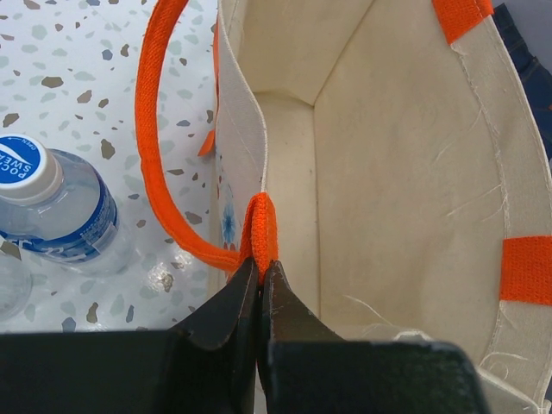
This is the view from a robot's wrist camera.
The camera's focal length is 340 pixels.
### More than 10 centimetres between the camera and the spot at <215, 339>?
no

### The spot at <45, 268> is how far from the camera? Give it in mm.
The spot at <45, 268> sits about 325 millimetres away.

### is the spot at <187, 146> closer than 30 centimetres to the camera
no

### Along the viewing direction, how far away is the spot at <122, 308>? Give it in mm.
333 millimetres from the camera.

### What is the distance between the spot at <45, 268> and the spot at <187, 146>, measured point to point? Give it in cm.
Close to 19.5 centimetres.

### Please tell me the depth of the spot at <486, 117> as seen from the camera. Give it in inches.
That's 8.7 inches.

